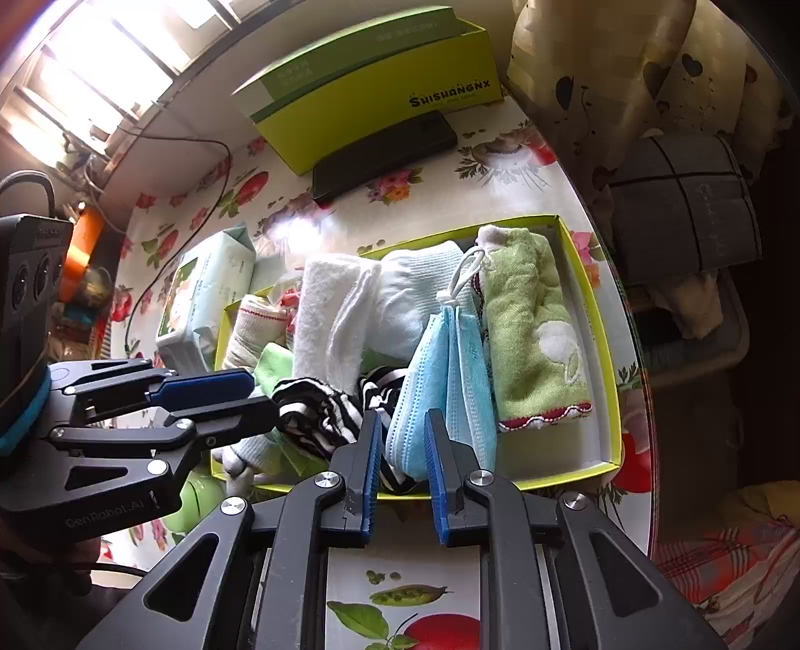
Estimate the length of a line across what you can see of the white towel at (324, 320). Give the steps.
Real size ≈ 4.4 cm
Edges: (296, 315), (367, 328)
Size in pixels = sqrt((367 - 296)^2 + (328 - 315)^2) = 72 px
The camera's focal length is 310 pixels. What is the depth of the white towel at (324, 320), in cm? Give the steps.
Distance from the camera = focal length * real size / size in pixels = 310 * 4.4 / 72 = 18.9 cm
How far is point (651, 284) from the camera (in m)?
0.369
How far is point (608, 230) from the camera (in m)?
0.357
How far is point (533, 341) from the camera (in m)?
0.141
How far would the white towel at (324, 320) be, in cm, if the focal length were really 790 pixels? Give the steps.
Distance from the camera = focal length * real size / size in pixels = 790 * 4.4 / 72 = 48.3 cm
